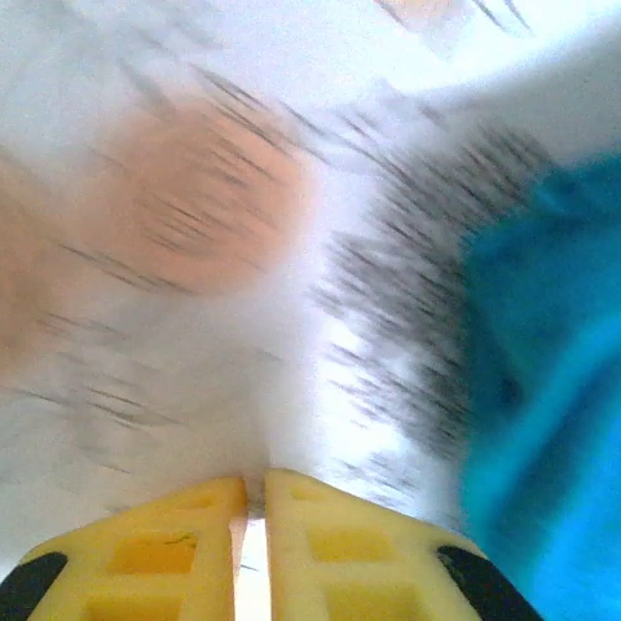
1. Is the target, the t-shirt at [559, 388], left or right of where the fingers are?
Right.
